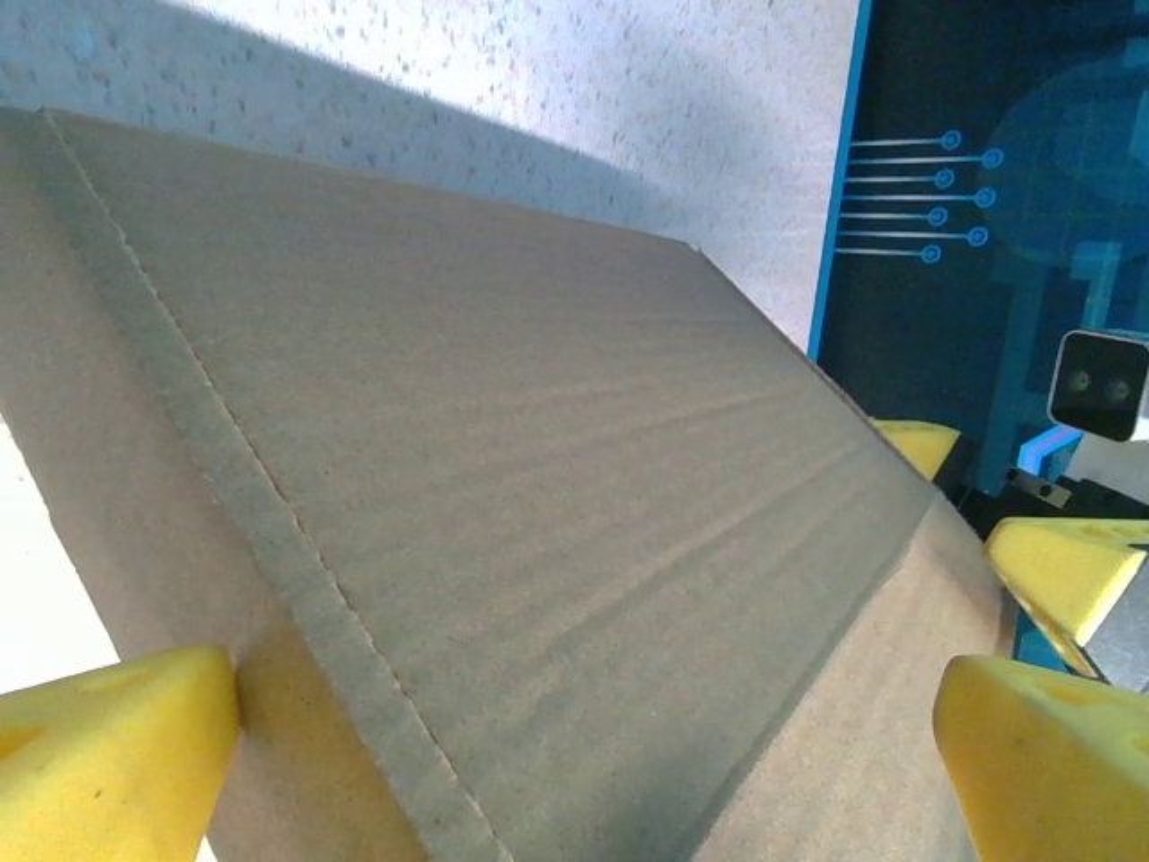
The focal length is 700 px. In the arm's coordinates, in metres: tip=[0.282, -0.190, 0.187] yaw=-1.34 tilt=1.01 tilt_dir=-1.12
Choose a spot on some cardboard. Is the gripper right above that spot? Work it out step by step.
Cardboard: pixel (561, 570)
Where the gripper would land: (537, 667)
Offset right in the image ≈ 0.020 m
Offset up in the image ≈ 0.003 m
Image right, in the arm's axes = (cos(yaw), sin(yaw)) = (cos(-1.34), sin(-1.34)) = (0.229, -0.973)
Image up, in the arm's axes = (-sin(yaw), cos(yaw)) = (0.973, 0.229)
Move = offset right * image right + offset up * image up = 0.020 * (0.229, -0.973) + 0.003 * (0.973, 0.229) = (0.007, -0.019) m
Target = tip + move = (0.282, -0.190) + (0.007, -0.019) = (0.289, -0.209) m
Length of the move = sqrt(0.007^2 + (-0.019)^2) = 0.02025 m
Lined up (within 0.02 m)? 0.02025 >= 0.02, so no
